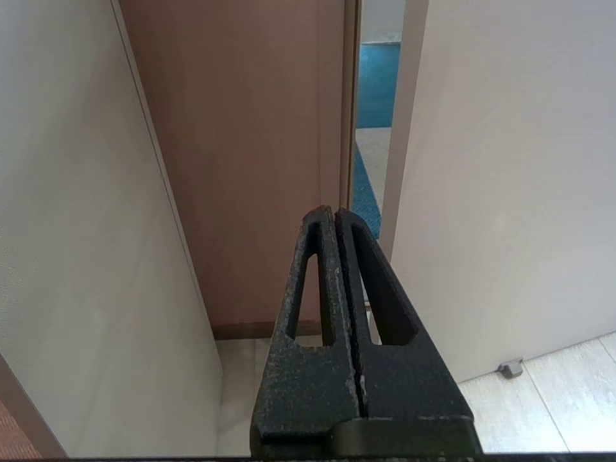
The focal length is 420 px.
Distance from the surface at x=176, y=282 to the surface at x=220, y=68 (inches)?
Roughly 13.0 in
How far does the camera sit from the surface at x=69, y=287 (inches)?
Roughly 13.4 in
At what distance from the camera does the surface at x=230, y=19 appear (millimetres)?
Roughly 588 mm
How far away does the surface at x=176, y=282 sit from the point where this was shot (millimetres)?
Roughly 626 mm
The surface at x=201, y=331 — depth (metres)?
Roughly 0.756 m
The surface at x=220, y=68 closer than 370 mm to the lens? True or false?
False
